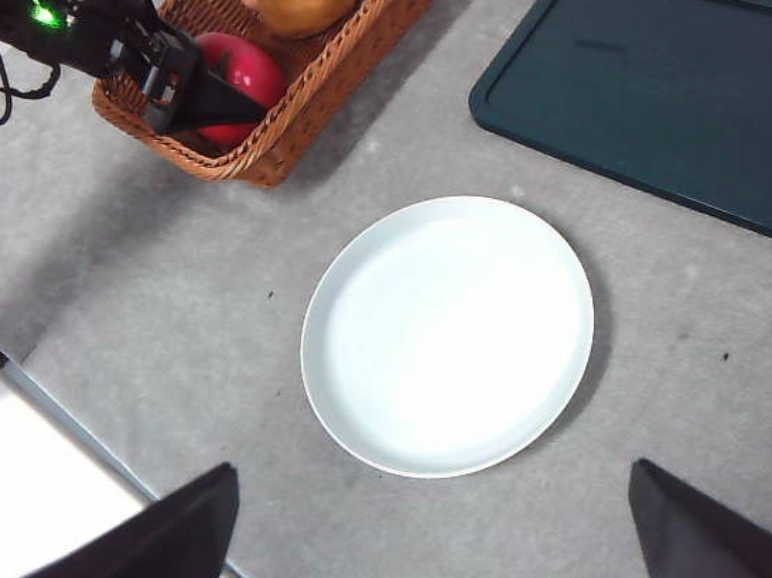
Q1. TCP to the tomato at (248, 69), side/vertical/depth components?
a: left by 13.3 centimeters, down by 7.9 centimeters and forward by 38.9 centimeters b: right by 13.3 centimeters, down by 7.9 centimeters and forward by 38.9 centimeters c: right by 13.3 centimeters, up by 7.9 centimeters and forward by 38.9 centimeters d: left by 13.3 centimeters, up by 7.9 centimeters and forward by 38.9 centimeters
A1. d

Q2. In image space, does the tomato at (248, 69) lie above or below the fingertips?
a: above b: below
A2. a

